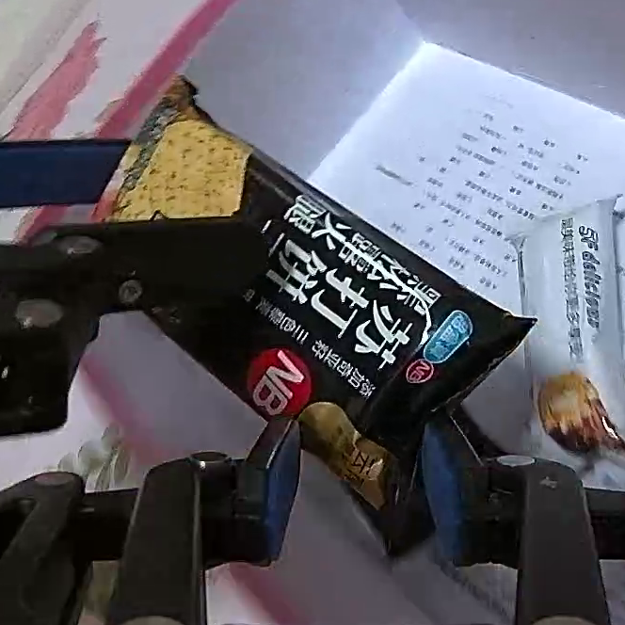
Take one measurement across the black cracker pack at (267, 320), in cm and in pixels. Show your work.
True span ≈ 4.9 cm
Edges: (224, 382), (347, 211)
Span in the image = sqrt((347 - 224)^2 + (382 - 211)^2) = 211 px
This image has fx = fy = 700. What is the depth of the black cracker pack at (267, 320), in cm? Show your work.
Distance from the camera = focal length * true span / span in the image = 700 * 4.9 / 211 = 16.3 cm
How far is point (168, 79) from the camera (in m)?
0.268
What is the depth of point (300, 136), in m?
0.326
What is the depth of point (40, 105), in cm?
51.8
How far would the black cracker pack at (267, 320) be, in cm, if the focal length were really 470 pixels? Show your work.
Distance from the camera = focal length * true span / span in the image = 470 * 4.9 / 211 = 10.9 cm
